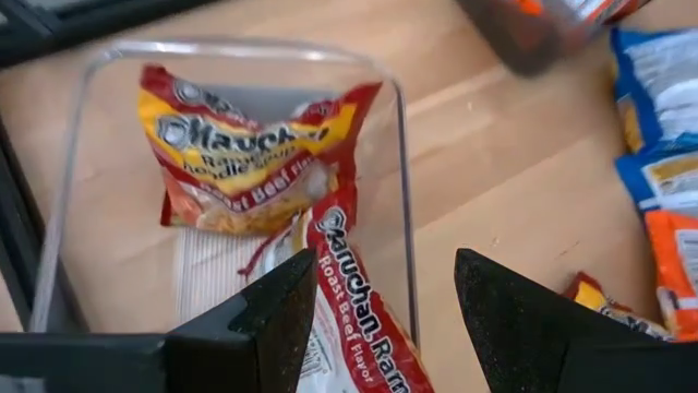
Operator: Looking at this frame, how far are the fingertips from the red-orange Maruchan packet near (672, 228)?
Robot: approx. 12.0 inches
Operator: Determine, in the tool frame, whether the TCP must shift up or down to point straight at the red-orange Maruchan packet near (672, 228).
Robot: down
